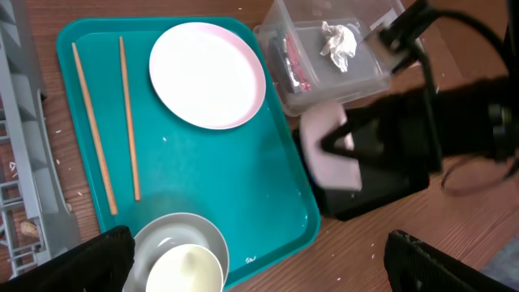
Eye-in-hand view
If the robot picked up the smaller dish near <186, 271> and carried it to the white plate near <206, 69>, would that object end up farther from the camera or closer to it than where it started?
farther
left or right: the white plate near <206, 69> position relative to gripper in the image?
left
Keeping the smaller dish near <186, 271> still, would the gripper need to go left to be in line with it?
yep
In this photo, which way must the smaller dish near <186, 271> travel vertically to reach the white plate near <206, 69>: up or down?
up
